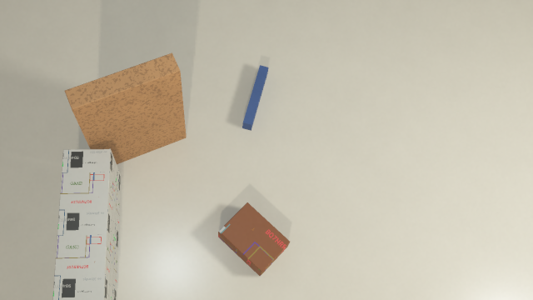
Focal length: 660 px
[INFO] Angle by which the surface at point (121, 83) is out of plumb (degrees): 90°
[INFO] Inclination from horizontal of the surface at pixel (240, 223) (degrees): 0°
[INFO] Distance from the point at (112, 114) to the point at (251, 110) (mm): 233 mm
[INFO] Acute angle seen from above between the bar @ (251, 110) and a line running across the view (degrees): 76°
